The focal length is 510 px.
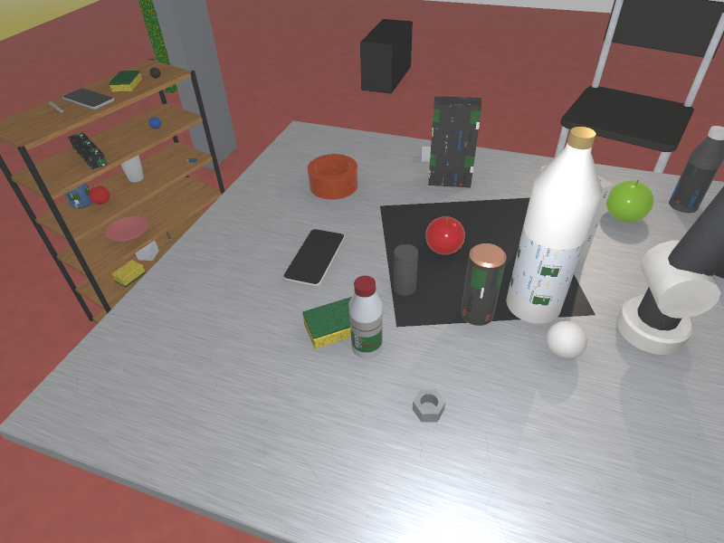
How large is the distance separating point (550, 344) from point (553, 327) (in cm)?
2.6

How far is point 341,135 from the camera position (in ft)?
4.257

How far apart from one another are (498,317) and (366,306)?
25.1cm

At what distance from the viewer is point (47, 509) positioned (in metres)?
1.429

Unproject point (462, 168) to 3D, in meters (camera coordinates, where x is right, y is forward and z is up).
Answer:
(0.212, 1.077, 0.218)

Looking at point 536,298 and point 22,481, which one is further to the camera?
point 22,481

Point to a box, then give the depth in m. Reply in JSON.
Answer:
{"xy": [453, 140], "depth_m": 1.037}

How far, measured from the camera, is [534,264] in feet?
2.445

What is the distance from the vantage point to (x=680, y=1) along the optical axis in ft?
6.389

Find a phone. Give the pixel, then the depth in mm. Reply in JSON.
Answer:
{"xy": [314, 258], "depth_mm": 937}

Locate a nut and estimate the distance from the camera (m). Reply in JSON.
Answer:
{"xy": [430, 398], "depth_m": 0.709}

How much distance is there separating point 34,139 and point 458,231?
1169 mm

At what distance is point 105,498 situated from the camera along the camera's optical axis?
1.447 m

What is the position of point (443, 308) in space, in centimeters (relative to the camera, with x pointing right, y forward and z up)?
(13.6, 84.7, -6.1)

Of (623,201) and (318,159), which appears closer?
(623,201)

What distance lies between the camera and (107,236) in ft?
5.823

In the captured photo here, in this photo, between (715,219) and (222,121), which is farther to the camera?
(222,121)

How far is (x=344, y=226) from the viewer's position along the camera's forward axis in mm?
1018

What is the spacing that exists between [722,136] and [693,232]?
384 millimetres

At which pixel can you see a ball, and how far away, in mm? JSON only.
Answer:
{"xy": [566, 339], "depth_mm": 728}

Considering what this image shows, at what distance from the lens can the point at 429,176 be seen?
1102 millimetres
